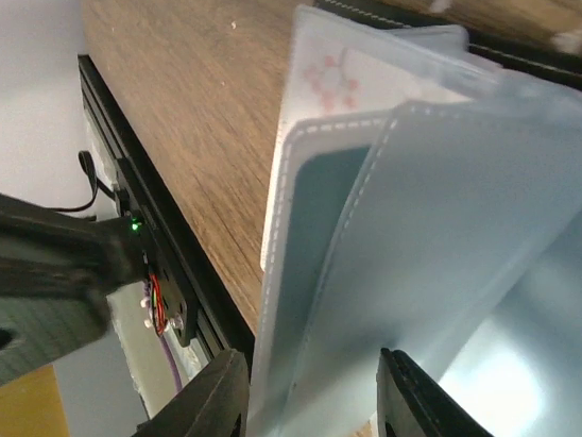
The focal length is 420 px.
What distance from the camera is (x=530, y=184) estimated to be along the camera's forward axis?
2.86 inches

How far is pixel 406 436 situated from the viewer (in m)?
0.074

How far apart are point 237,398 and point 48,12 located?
1.863 ft

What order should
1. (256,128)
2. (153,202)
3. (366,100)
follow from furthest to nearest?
(153,202) > (256,128) > (366,100)

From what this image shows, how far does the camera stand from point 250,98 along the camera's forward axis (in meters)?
0.189

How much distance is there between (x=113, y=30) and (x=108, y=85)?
0.072 m

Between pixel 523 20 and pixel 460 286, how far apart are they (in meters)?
0.057

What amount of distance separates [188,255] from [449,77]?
26.5 cm

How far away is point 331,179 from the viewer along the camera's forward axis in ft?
0.185

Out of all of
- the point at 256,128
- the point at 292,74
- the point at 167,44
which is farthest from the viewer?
the point at 167,44

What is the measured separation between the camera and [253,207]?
0.210 meters

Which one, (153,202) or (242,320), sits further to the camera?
(153,202)

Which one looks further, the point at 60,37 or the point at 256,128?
the point at 60,37

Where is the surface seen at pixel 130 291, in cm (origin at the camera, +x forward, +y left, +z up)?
(59.3, 22.8, -10.4)

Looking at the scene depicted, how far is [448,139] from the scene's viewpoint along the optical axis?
61 millimetres

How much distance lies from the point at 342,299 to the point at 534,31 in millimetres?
68

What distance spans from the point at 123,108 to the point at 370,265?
1.247ft

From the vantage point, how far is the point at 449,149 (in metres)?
0.063

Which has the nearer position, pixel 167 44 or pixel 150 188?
pixel 167 44

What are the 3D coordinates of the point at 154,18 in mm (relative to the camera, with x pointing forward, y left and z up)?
(270, 88, 129)

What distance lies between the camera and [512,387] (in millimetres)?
101

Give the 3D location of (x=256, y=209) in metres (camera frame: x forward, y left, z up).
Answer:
(0.207, 0.017, 0.004)

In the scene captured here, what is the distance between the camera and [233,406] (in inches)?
3.30
